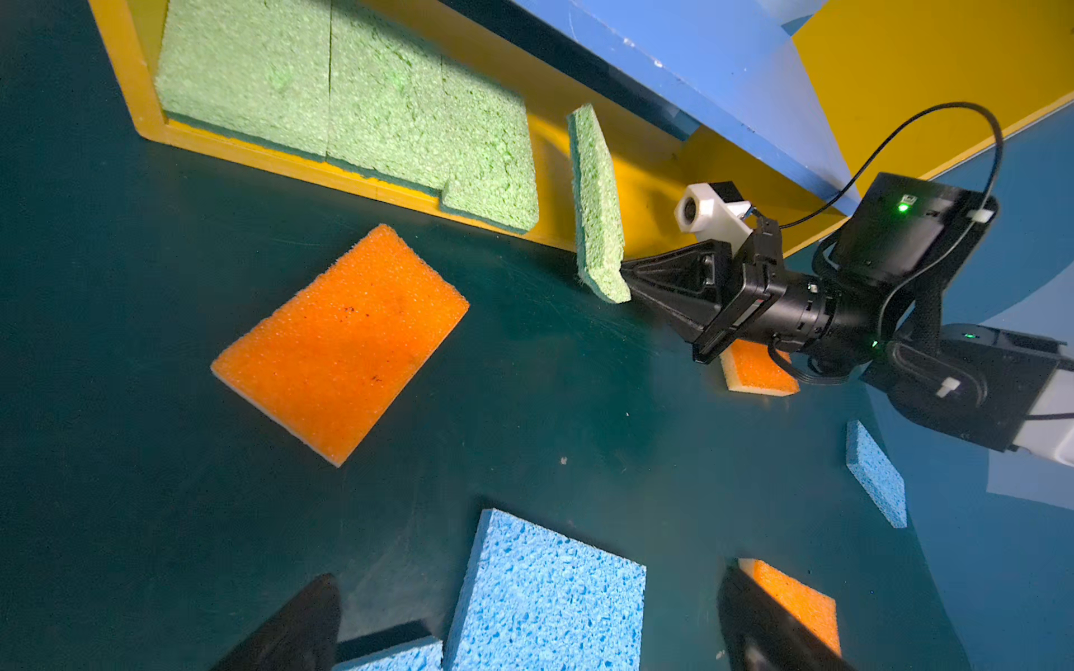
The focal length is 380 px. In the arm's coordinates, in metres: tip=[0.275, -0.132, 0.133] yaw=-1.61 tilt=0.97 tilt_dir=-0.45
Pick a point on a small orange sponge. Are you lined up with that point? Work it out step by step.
Small orange sponge: at (326, 362)
Spot straight below the gripper: (402, 557)
Gap right in the image ≈ -0.052 m
Gap up in the image ≈ 0.082 m
Image right, in the arm's axes = (cos(yaw), sin(yaw)) = (cos(-1.61), sin(-1.61)) = (-0.039, -0.999)
Image up, in the arm's axes = (-sin(yaw), cos(yaw)) = (0.999, -0.039)
Move = gap right × image right + gap up × image up = -0.052 × (-0.039, -0.999) + 0.082 × (0.999, -0.039) = (0.084, 0.049) m
Target = tip + move = (0.275, -0.132) + (0.084, 0.049) = (0.359, -0.083) m
Distance to move = √(0.084² + 0.049²) = 0.097 m
Lined up (within 0.02 m)? 0.097 ≥ 0.02, so no
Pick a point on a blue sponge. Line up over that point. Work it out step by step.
Blue sponge: at (554, 597)
Spot straight below the gripper: (402, 557)
Gap right in the image ≈ 0.084 m
Gap up in the image ≈ -0.022 m
Image right, in the arm's axes = (cos(yaw), sin(yaw)) = (cos(-1.61), sin(-1.61)) = (-0.039, -0.999)
Image up, in the arm's axes = (-sin(yaw), cos(yaw)) = (0.999, -0.039)
Move = gap right × image right + gap up × image up = 0.084 × (-0.039, -0.999) + (-0.022) × (0.999, -0.039) = (-0.025, -0.083) m
Target = tip + move = (0.275, -0.132) + (-0.025, -0.083) = (0.250, -0.215) m
Distance to move = √((-0.025)² + (-0.083)²) = 0.087 m
Already lined up (within 0.02 m)? 0.087 ≥ 0.02, so no
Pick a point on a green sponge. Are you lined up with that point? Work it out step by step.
Green sponge: at (598, 217)
Spot straight below the gripper: (402, 557)
Gap right in the image ≈ 0.089 m
Gap up in the image ≈ 0.192 m
Image right, in the arm's axes = (cos(yaw), sin(yaw)) = (cos(-1.61), sin(-1.61)) = (-0.039, -0.999)
Image up, in the arm's axes = (-sin(yaw), cos(yaw)) = (0.999, -0.039)
Move = gap right × image right + gap up × image up = 0.089 × (-0.039, -0.999) + 0.192 × (0.999, -0.039) = (0.188, -0.096) m
Target = tip + move = (0.275, -0.132) + (0.188, -0.096) = (0.463, -0.228) m
Distance to move = √(0.188² + (-0.096)²) = 0.211 m
Lined up (within 0.02 m)? 0.211 ≥ 0.02, so no
